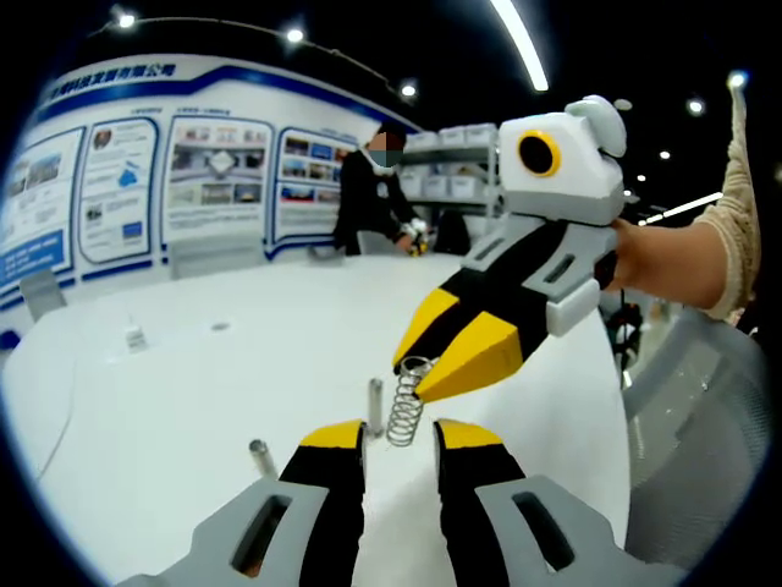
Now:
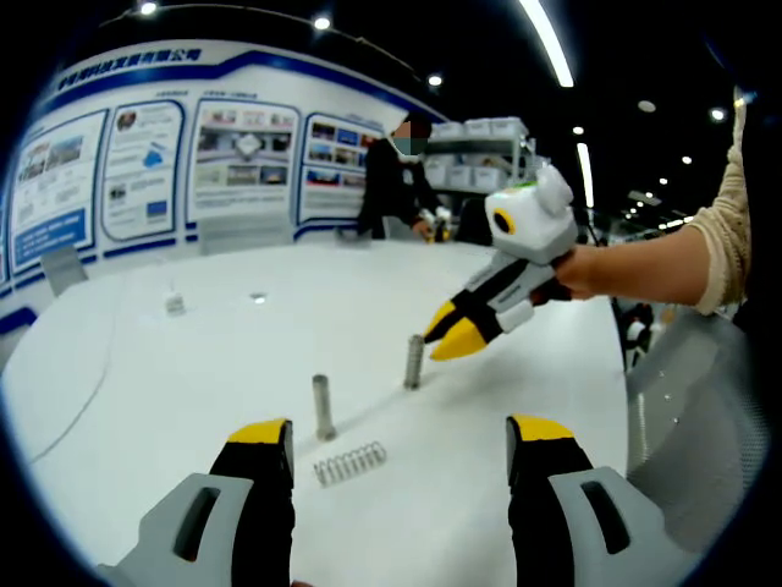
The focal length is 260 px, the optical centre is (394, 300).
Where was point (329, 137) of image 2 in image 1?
[302, 152]
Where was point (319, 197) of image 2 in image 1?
[294, 214]
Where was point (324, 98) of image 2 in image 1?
[297, 112]
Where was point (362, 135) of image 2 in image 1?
[336, 148]
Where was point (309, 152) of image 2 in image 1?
[283, 168]
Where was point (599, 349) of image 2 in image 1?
[593, 362]
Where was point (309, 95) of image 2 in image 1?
[283, 110]
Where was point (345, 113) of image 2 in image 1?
[318, 127]
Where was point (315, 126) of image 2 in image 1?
[289, 141]
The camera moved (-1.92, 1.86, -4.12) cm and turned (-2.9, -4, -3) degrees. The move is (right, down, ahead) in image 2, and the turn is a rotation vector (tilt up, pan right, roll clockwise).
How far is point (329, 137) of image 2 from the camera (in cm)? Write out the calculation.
In image 1: (302, 152)
Lens distortion: too large to triangulate
Depth ≈ 213.5 cm
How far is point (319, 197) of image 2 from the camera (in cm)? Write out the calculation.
In image 1: (294, 214)
Lens distortion: too large to triangulate
Depth ≈ 230.4 cm
